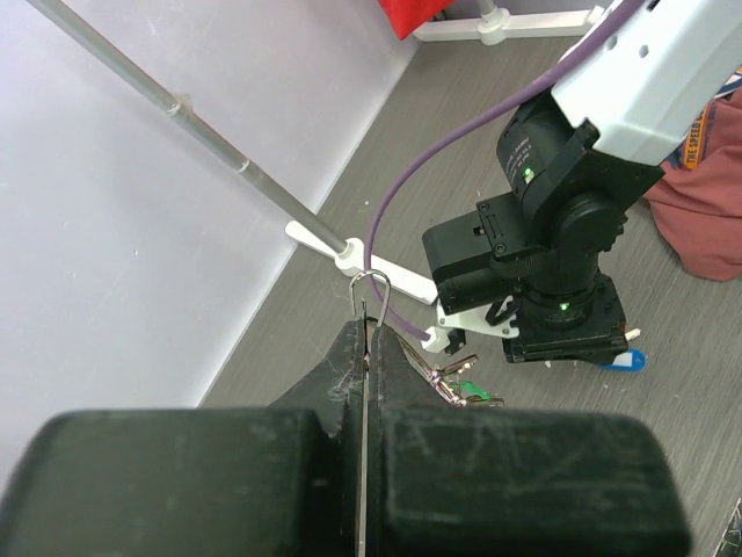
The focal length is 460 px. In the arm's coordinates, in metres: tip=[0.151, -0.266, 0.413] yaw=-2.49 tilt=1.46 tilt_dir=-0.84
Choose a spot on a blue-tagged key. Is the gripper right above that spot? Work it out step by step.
Blue-tagged key: at (634, 362)
Spot straight below the gripper: (599, 480)
Offset right in the picture: about 0.060 m
Offset up in the picture: about 0.105 m
Picture right, in the arm's axes = (cos(yaw), sin(yaw)) = (cos(-2.49), sin(-2.49)) = (-0.795, -0.606)
Picture up, in the arm's axes = (-sin(yaw), cos(yaw)) = (0.606, -0.795)
Move = offset right * picture right + offset up * picture up = 0.060 * (-0.795, -0.606) + 0.105 * (0.606, -0.795) = (0.016, -0.120) m
New position = tip + move = (0.151, -0.266) + (0.016, -0.120) = (0.167, -0.386) m
Length of the move = sqrt(0.016^2 + (-0.120)^2) = 0.121 m
Lined up (within 0.02 m)? 0.121 >= 0.02, so no
